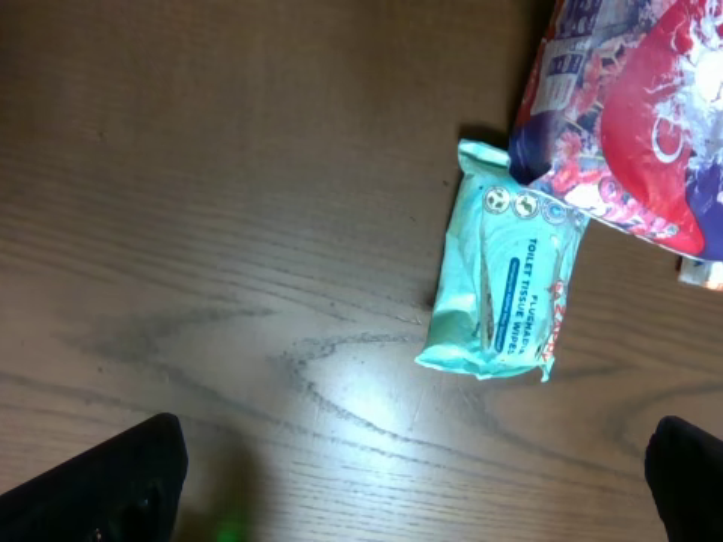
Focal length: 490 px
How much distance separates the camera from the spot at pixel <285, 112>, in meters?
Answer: 0.26 meters, roughly.
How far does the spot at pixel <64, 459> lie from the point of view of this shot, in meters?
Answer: That's 0.32 meters.
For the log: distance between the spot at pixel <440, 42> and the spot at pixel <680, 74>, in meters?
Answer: Just about 0.12 meters.
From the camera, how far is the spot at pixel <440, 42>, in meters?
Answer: 0.25 meters or so.
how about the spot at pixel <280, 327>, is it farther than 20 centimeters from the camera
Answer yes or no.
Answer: Yes.
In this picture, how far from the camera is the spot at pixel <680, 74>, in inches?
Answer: Approximately 7 inches.
